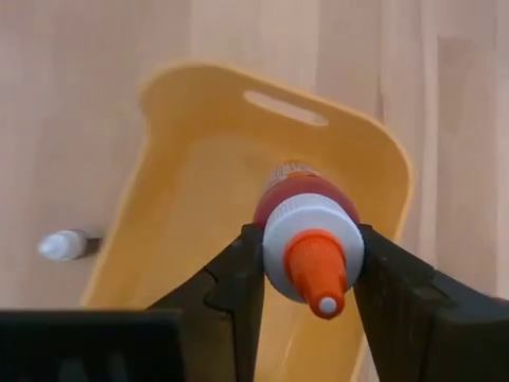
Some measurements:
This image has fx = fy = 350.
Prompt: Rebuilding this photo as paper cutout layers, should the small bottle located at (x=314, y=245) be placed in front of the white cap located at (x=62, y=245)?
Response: Yes

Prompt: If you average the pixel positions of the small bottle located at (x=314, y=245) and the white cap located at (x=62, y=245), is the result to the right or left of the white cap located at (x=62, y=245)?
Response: Right

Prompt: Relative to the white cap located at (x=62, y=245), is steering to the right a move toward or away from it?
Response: Away from

